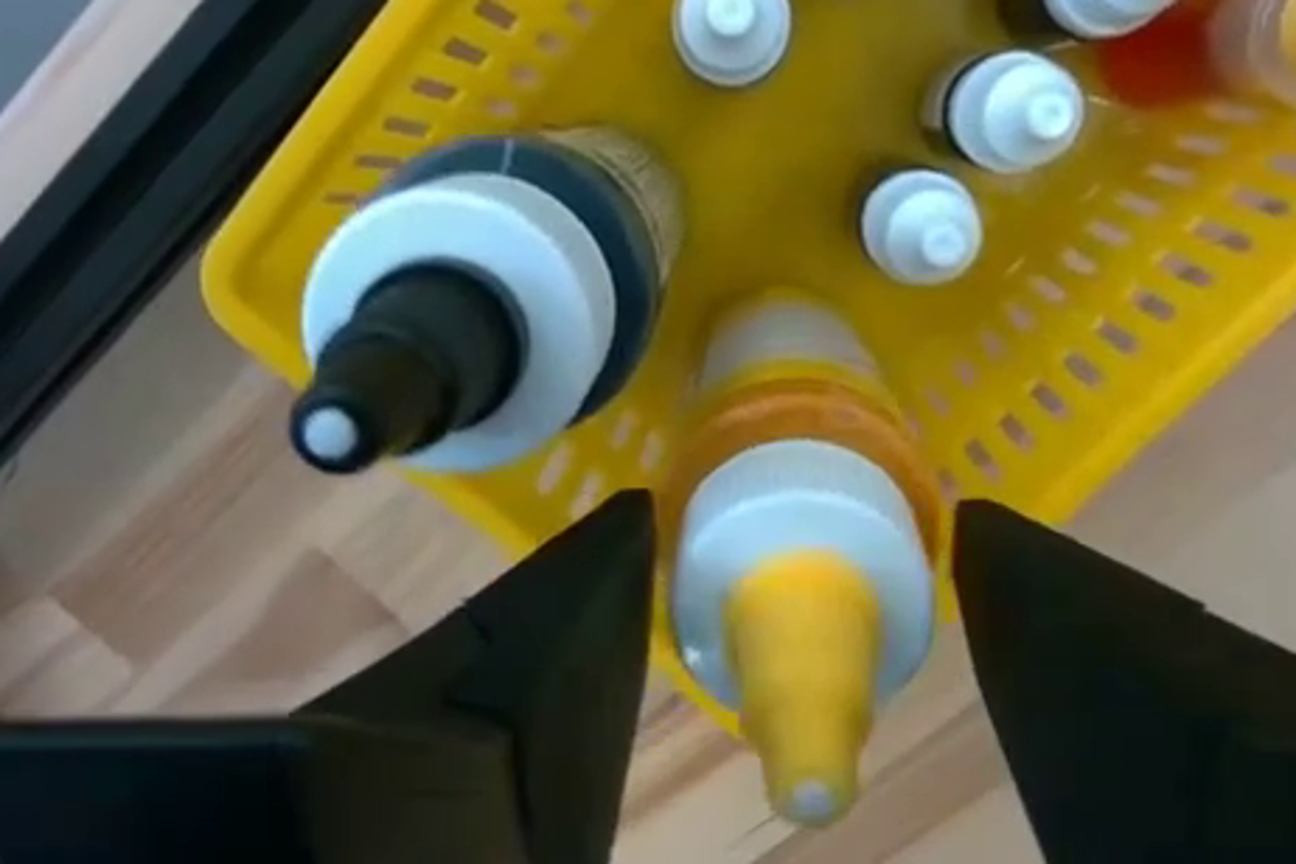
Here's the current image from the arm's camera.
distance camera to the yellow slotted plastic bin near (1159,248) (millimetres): 140
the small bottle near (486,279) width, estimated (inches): 1.4
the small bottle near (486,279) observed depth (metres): 0.080
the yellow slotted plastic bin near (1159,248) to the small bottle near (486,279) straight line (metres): 0.107
